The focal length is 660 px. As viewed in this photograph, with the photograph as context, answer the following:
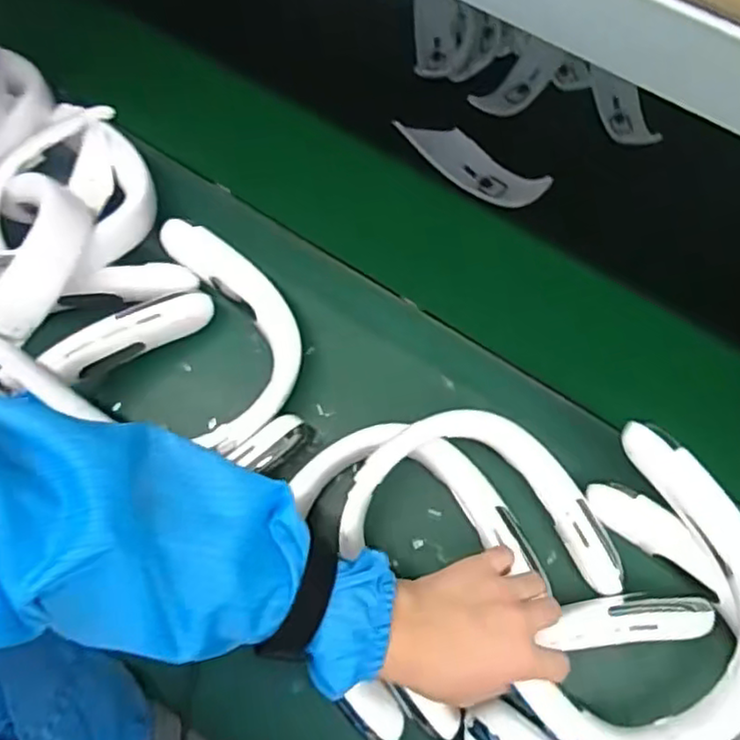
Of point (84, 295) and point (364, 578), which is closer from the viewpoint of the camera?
point (364, 578)

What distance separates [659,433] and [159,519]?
0.343 metres

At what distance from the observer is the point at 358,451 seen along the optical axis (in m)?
0.578

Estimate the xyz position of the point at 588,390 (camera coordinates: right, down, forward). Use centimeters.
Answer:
(23.3, 2.0, 68.5)

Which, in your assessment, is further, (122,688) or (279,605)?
(122,688)

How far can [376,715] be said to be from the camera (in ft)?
1.667

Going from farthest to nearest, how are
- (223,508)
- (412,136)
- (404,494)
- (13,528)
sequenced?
(412,136)
(404,494)
(223,508)
(13,528)

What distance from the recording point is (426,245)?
763 mm

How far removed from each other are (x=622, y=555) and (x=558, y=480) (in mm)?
88

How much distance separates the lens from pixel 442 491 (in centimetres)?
59.8

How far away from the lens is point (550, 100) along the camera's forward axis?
27.98 inches

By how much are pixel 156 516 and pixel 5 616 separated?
0.228 feet

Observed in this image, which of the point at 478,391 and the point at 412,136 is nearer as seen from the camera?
the point at 478,391

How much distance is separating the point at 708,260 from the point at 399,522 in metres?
0.520

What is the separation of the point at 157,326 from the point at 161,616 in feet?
1.066

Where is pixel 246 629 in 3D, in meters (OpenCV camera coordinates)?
(-0.063, 0.135, 0.375)

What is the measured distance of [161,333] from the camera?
624mm

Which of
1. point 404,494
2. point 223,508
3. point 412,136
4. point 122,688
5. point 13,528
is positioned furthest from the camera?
point 412,136

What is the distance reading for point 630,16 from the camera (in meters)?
0.216

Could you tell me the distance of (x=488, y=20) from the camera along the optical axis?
0.731 metres

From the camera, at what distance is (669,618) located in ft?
1.640

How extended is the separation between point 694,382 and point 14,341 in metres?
0.610

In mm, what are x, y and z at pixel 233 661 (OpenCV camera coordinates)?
(-107, 231, 575)
